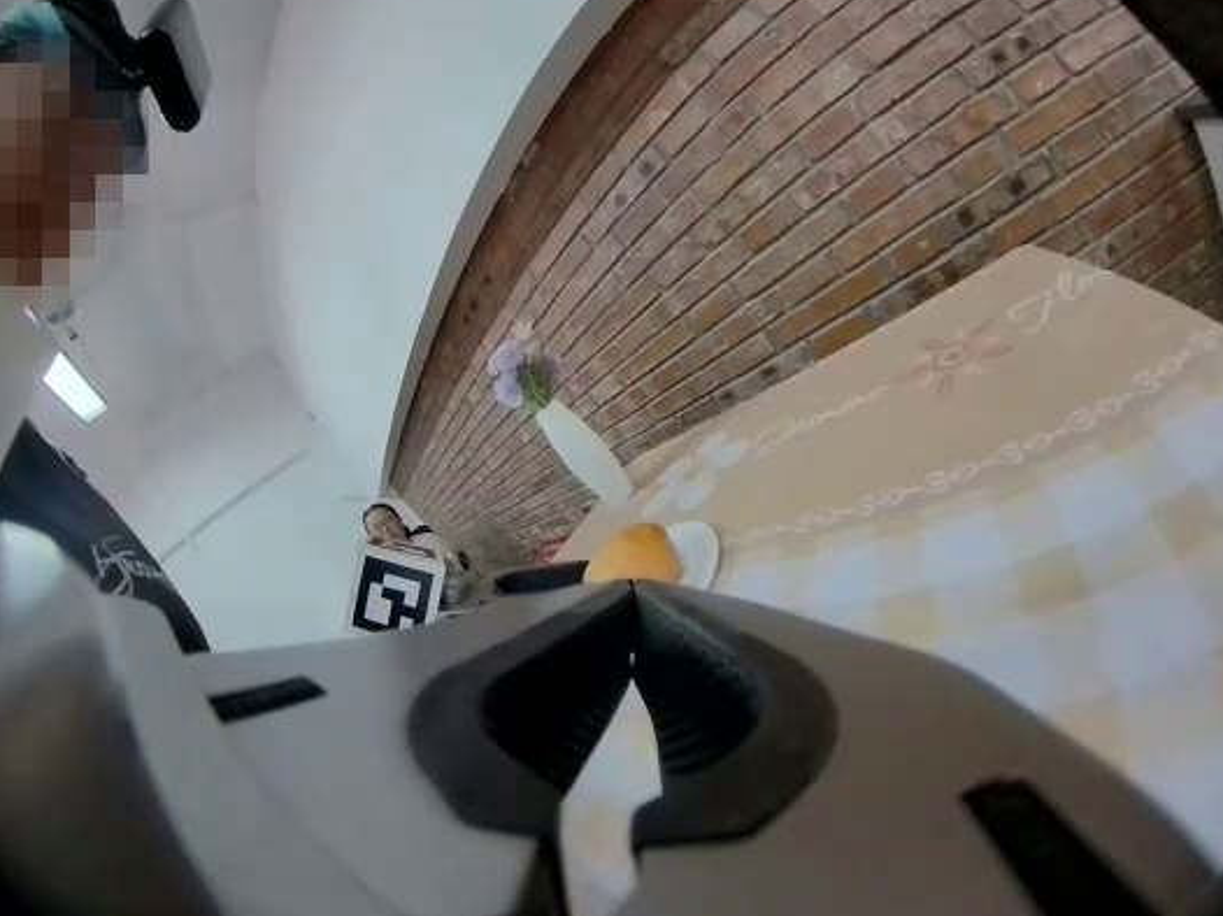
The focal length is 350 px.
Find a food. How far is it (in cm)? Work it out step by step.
Position in the image: (640, 554)
Opposite edges: (598, 553), (675, 553)
Span in pixels = 675 − 598 = 77 px
Actual span ≈ 6.7 cm
Depth = focal length × actual span / span in pixels = 350 × 6.7 / 77 = 30.5 cm
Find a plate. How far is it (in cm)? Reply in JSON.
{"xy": [698, 545], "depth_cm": 32.6}
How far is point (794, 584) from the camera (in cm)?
21.4
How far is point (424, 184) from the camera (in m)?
0.690
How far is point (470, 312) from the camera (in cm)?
104.4
